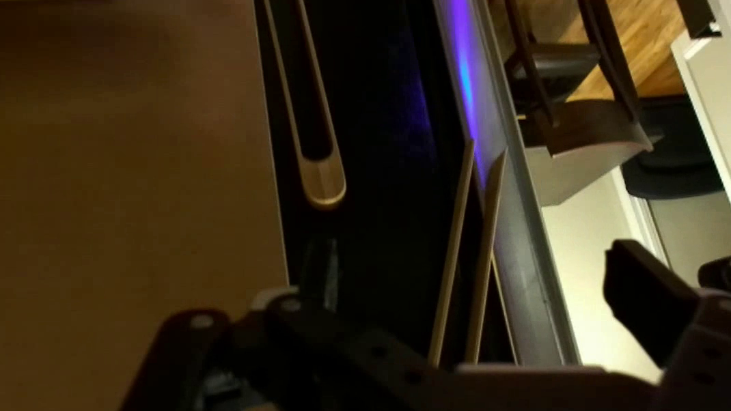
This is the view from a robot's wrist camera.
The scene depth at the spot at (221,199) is 29.1 cm.
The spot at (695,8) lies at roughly 204.7 cm from the camera.
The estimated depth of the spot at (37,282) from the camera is 26.8 cm.
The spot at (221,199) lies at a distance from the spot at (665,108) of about 371.4 cm.
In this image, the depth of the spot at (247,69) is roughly 32.0 cm.
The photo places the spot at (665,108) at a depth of 329.7 cm.
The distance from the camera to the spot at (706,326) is 10.0 cm.
